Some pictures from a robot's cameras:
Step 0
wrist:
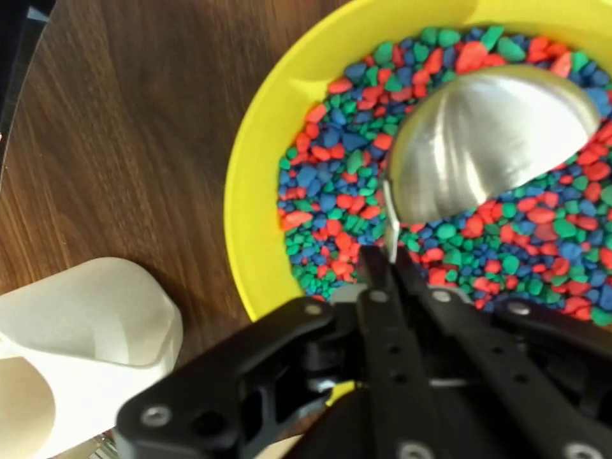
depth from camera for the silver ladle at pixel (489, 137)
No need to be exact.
By my estimate, the silver ladle at pixel (489, 137) is 5 inches from the camera.
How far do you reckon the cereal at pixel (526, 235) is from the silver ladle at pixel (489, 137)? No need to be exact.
The distance separating the cereal at pixel (526, 235) and the silver ladle at pixel (489, 137) is roughly 3 inches.
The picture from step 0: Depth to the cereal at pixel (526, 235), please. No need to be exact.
Looking through the camera, the cereal at pixel (526, 235) is about 8 inches away.
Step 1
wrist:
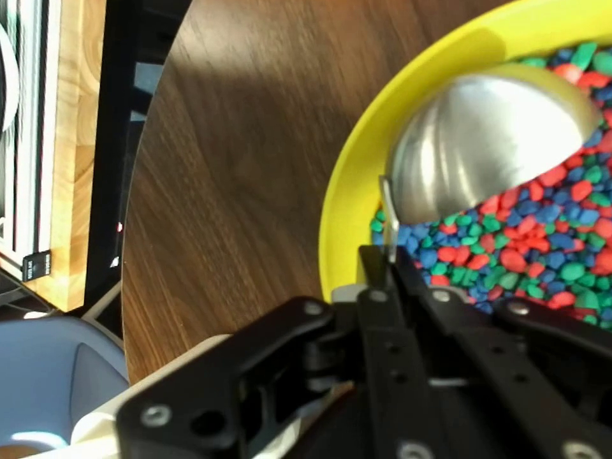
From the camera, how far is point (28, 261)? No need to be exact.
Point (28, 261) sits 24 inches from the camera.
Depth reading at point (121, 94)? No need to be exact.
From the viewpoint of this photo, point (121, 94) is 24 inches away.
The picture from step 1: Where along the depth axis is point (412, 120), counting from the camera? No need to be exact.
The distance between the camera and point (412, 120) comes out to 5 inches.
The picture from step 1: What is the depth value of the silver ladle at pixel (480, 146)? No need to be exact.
The silver ladle at pixel (480, 146) lies at roughly 5 inches from the camera.
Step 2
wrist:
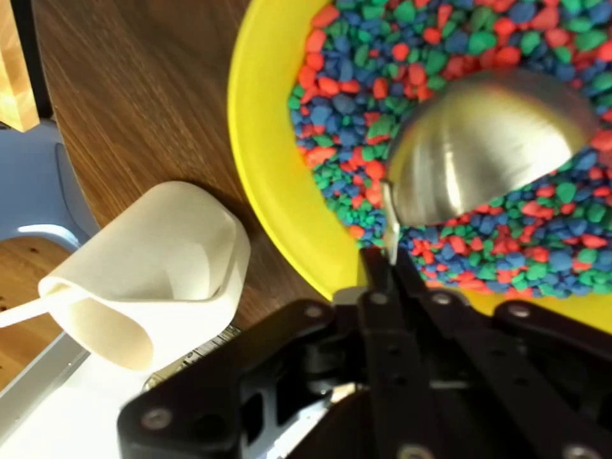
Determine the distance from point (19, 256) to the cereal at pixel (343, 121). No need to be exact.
The distance separating point (19, 256) and the cereal at pixel (343, 121) is roughly 85 inches.
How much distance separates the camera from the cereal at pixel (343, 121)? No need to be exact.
The cereal at pixel (343, 121) lies at roughly 7 inches from the camera.
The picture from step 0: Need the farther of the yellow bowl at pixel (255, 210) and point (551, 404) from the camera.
Of the yellow bowl at pixel (255, 210) and point (551, 404), the one sitting further away is the yellow bowl at pixel (255, 210).
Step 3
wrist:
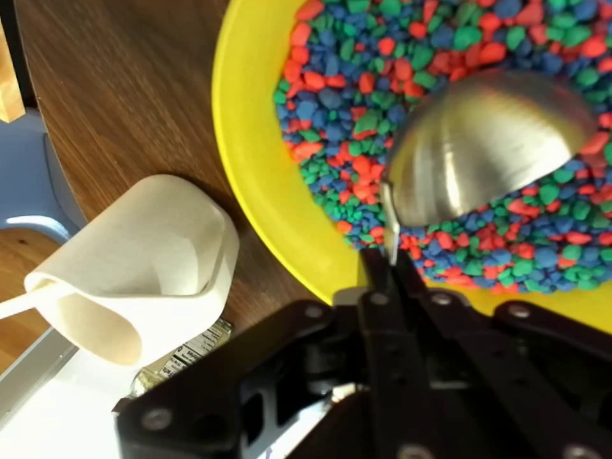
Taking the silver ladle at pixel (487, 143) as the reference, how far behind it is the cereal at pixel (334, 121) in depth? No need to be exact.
Compared with the silver ladle at pixel (487, 143), the cereal at pixel (334, 121) is farther from the lens by 2 inches.
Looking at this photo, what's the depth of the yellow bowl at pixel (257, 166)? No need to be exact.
The depth at the yellow bowl at pixel (257, 166) is 7 inches.
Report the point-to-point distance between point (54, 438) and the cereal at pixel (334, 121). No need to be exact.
The actual distance between point (54, 438) and the cereal at pixel (334, 121) is close to 65 inches.
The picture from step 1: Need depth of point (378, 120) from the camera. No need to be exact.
The distance between the camera and point (378, 120) comes out to 7 inches.
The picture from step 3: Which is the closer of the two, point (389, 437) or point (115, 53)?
Of point (115, 53) and point (389, 437), the one nearer the lens is point (389, 437).
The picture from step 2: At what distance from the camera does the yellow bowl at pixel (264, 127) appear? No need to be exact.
The z-distance from the camera to the yellow bowl at pixel (264, 127) is 7 inches.
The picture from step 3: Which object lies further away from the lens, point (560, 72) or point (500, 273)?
Measured from the camera, the farther of point (560, 72) and point (500, 273) is point (500, 273).
